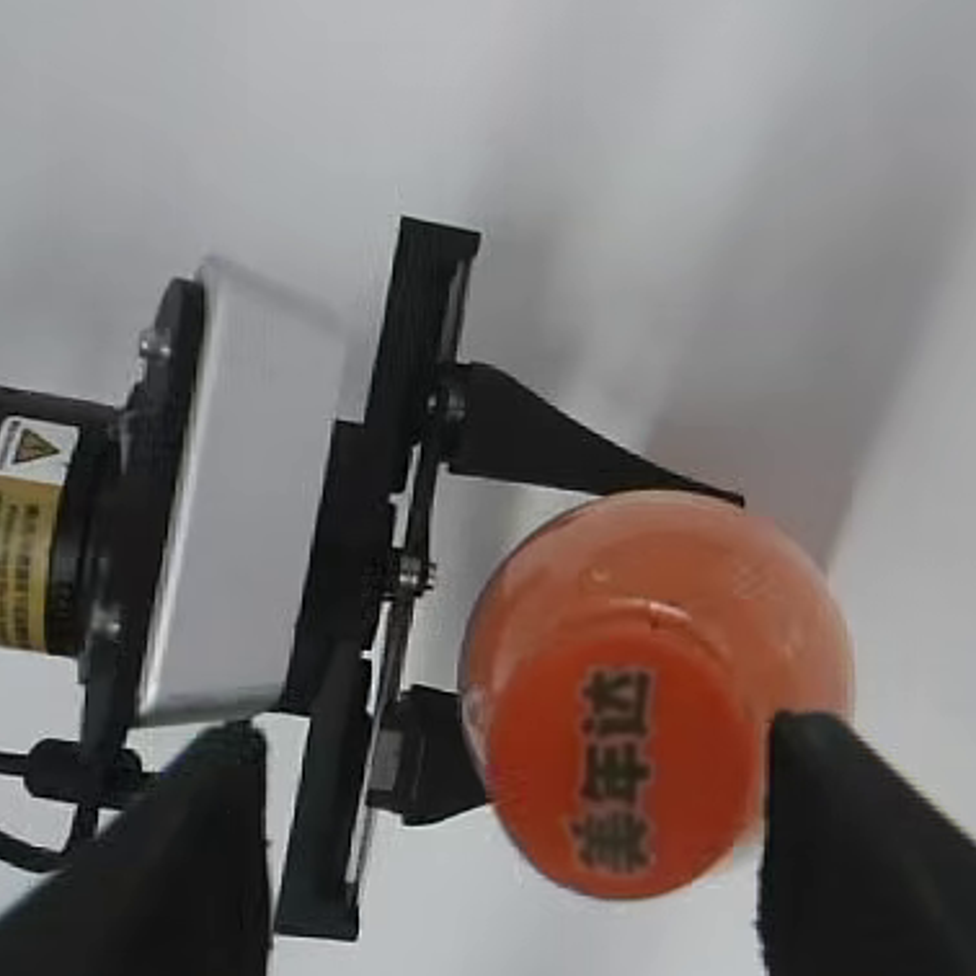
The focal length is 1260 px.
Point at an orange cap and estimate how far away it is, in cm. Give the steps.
Position in the image: (620, 734)
Edges: (550, 644), (699, 877)
Apparent span = √((699 - 550)² + (877 - 644)²) = 277 px
Physical span ≈ 2.9 cm
Distance = focal length · physical span / apparent span = 1260 · 2.9 / 277 = 13.2 cm
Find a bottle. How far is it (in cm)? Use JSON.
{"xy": [644, 636], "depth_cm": 13.5}
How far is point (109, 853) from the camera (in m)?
0.092
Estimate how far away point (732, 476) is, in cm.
36.6
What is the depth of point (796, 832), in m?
0.107
